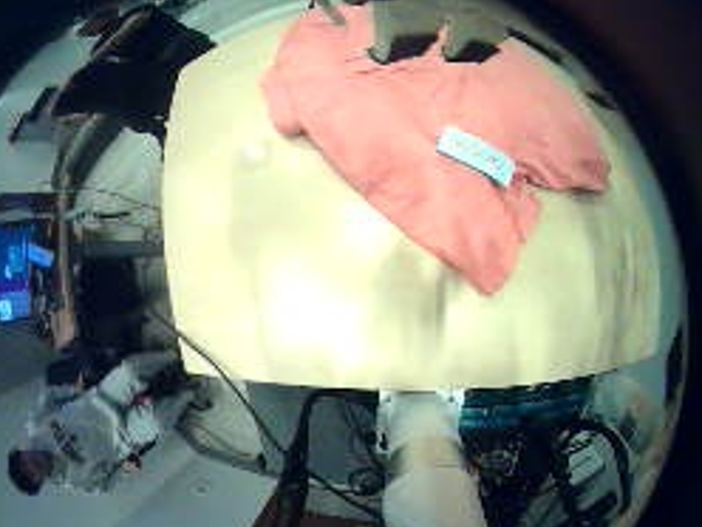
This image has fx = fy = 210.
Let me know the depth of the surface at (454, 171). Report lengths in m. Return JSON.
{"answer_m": 0.253}
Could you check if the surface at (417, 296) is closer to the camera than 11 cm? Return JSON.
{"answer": false}
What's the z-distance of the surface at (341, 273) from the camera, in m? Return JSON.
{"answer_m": 0.269}
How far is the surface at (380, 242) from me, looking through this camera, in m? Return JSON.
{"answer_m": 0.265}
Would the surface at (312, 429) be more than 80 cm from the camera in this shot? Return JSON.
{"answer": false}
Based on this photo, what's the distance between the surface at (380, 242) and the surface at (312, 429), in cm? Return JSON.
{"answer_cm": 47.5}
